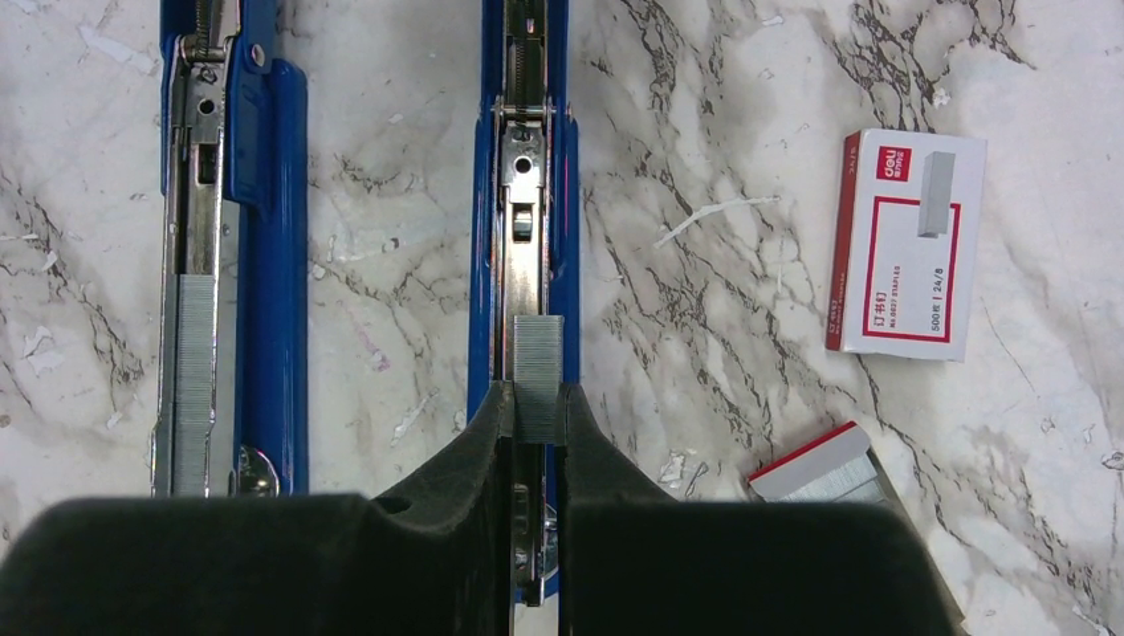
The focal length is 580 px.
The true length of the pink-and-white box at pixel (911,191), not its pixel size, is 6.7 cm.
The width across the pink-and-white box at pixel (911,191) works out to 4.1 cm.
